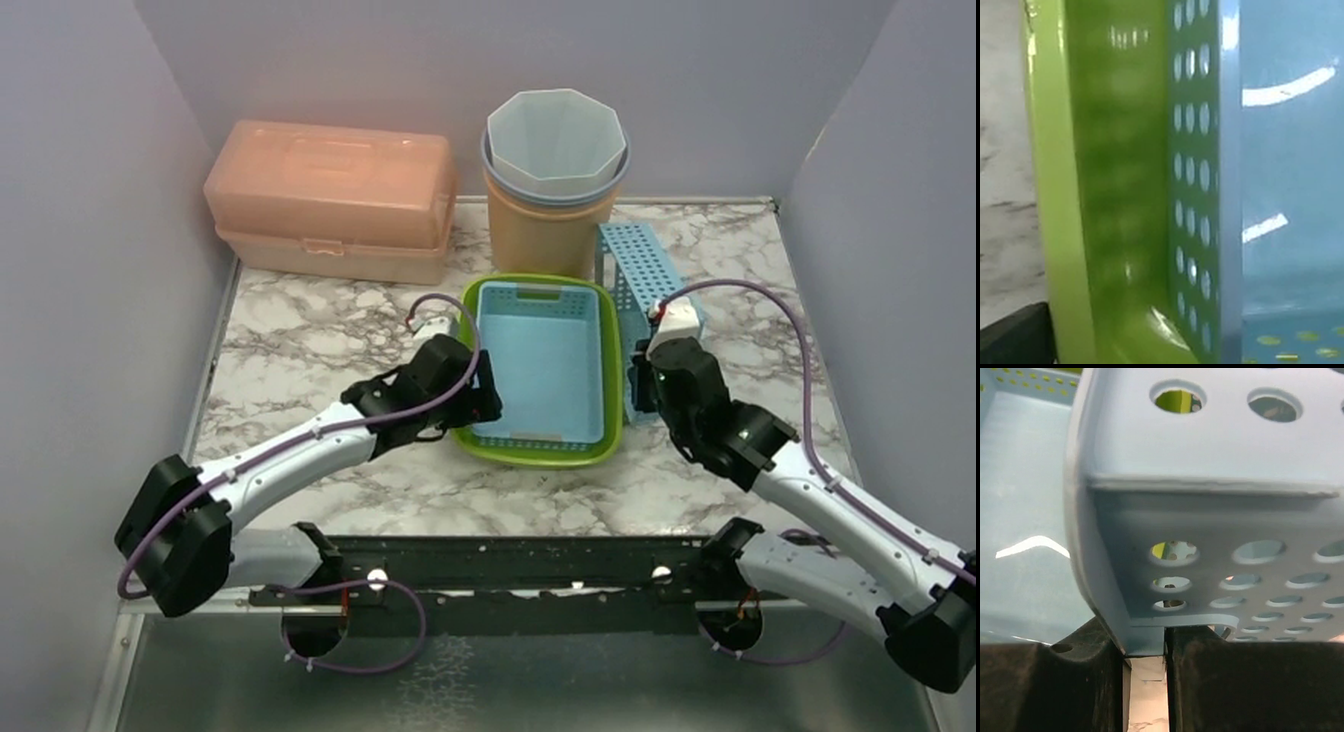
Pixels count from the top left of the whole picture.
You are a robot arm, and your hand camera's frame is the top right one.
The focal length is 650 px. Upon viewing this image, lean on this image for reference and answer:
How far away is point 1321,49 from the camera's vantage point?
0.241 meters

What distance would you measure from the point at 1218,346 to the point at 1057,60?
3.02 inches

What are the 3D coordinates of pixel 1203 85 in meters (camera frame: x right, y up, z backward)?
(0.011, 0.024, -0.169)

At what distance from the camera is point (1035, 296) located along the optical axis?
9.11 inches

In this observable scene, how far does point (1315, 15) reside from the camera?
9.40 inches

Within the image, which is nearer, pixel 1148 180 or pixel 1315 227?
pixel 1148 180

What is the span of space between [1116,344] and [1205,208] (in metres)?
0.075

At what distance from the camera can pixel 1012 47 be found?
222mm

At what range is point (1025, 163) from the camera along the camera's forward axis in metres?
0.226

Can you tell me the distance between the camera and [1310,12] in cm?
23.9

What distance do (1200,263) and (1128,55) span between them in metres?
0.079

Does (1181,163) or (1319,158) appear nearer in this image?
(1181,163)

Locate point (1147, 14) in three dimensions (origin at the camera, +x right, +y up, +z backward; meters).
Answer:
(-0.004, 0.054, -0.221)

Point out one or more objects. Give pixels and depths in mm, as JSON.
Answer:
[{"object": "green basket", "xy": [1095, 82], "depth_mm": 219}]

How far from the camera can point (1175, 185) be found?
0.208m

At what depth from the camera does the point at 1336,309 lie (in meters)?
0.246

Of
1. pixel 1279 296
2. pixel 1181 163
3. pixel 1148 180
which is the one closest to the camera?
pixel 1181 163

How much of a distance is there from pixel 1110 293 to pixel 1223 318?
0.072 meters
